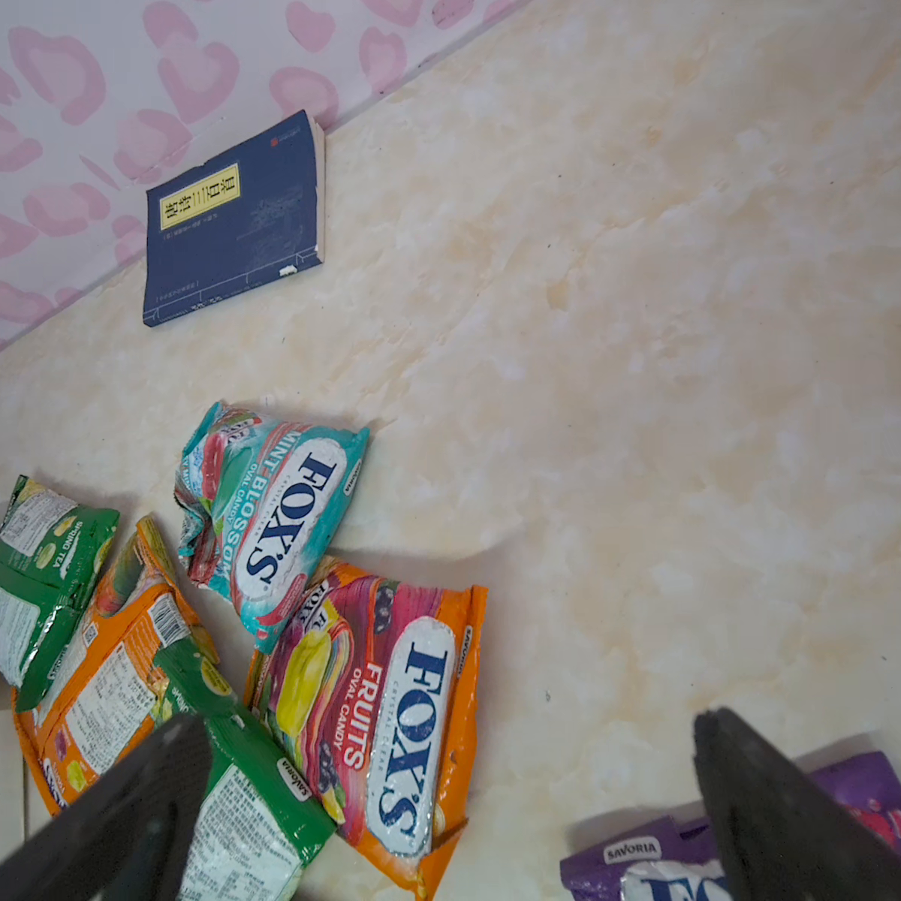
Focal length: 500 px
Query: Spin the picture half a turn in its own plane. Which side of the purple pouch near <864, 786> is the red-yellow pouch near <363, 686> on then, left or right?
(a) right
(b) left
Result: a
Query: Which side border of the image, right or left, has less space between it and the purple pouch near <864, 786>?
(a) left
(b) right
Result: b
